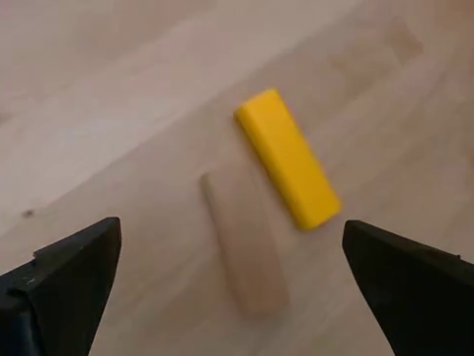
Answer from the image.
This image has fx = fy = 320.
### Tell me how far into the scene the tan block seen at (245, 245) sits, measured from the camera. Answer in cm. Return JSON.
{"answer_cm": 18}

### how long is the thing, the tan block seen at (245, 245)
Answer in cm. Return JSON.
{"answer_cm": 8}

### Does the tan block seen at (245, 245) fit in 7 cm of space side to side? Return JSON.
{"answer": true}

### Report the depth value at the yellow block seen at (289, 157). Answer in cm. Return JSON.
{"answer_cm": 17}

